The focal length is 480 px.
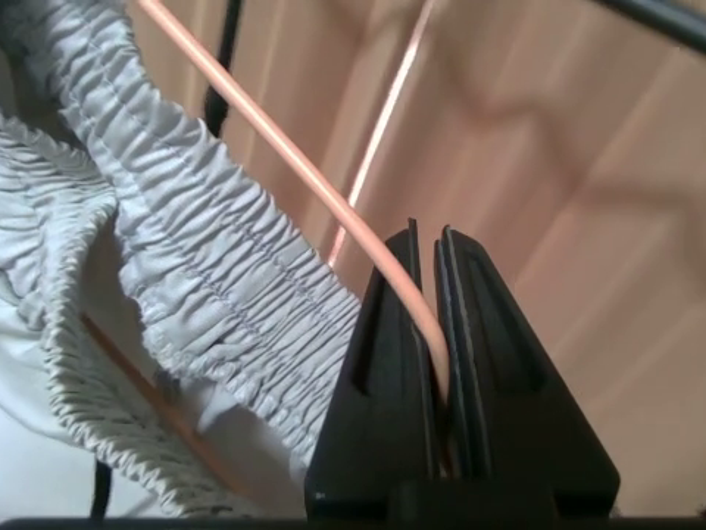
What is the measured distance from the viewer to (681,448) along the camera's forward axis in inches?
22.74

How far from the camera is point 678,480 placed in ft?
1.965

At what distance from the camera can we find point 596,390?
2.005 feet

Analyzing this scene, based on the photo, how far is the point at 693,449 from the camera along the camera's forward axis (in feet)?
1.869

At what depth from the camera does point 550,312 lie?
0.591 m

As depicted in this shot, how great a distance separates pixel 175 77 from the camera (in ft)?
2.923

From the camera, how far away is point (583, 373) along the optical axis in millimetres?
608
